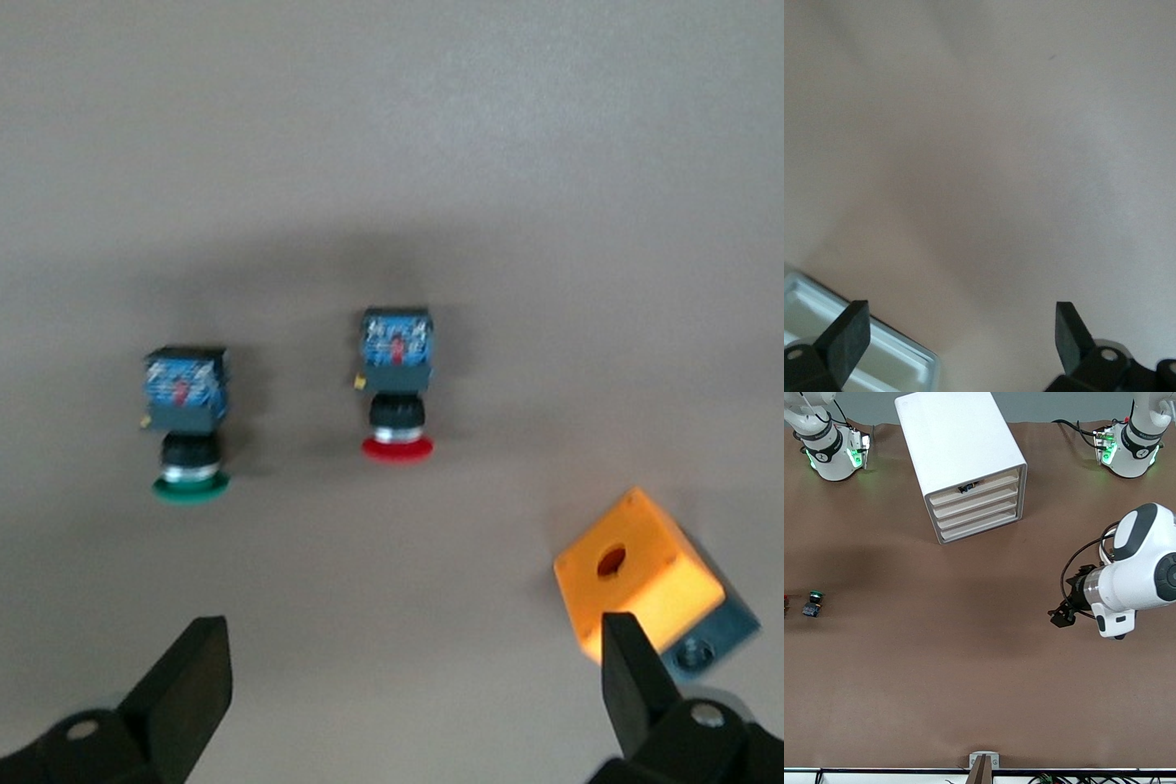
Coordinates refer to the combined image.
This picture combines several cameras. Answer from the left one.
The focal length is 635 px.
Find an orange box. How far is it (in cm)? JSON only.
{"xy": [649, 579], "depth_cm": 31.1}
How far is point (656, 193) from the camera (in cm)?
31.9
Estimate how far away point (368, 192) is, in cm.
31.3
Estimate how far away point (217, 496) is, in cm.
36.4
